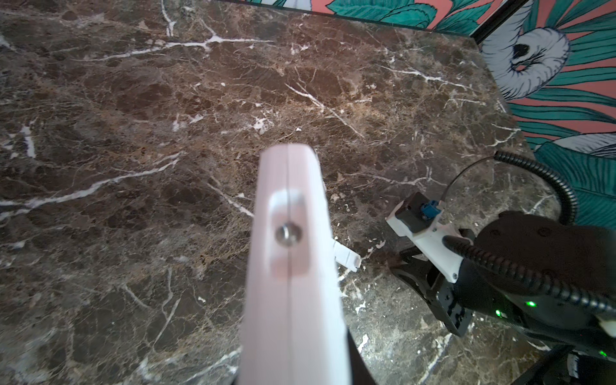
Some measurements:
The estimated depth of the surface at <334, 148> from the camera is 37.4 centimetres.
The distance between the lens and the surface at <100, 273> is 23.0 centimetres.
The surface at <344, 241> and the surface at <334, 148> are 14.8 centimetres apart.
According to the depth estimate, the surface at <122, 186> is 26.0 centimetres from the camera.
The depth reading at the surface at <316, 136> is 37.0 centimetres.
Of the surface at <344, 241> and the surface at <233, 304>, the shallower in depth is the surface at <233, 304>.
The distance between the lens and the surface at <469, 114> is 53.2 centimetres.
